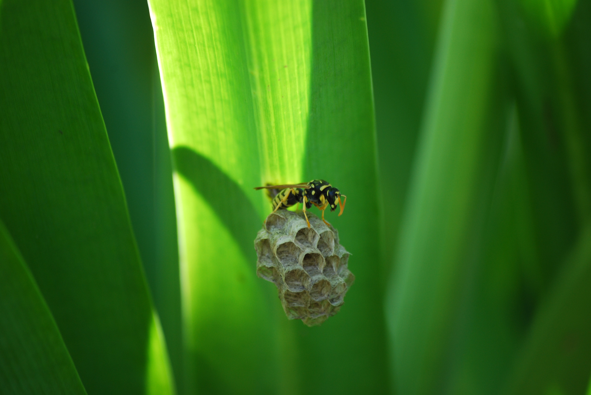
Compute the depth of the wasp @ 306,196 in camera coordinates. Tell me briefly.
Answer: It's about 9.1 centimetres away.
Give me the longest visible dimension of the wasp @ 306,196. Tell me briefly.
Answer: Probably 1.8 centimetres.
